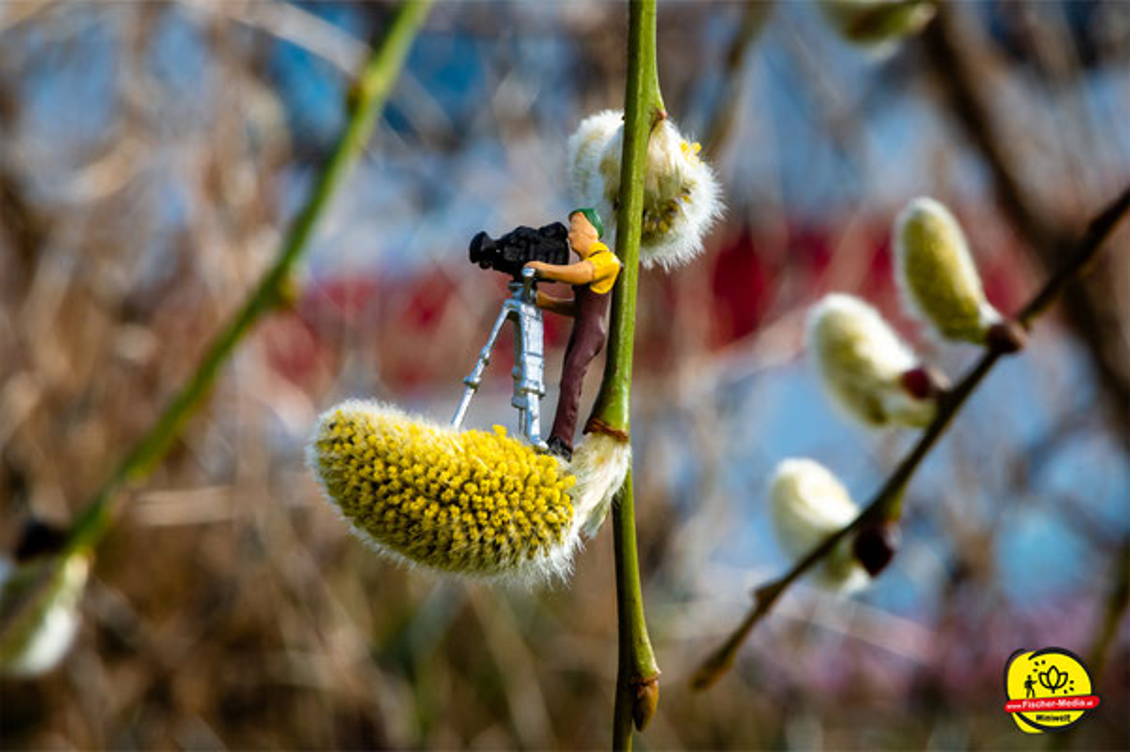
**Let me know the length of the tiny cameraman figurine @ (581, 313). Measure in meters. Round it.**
0.02m

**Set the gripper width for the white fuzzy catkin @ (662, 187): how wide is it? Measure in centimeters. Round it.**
1cm

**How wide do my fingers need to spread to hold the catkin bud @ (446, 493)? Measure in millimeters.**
11mm

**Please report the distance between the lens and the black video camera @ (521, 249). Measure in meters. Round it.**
0.13m

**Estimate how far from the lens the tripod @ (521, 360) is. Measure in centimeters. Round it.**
13cm

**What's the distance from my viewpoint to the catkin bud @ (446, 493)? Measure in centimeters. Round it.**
13cm

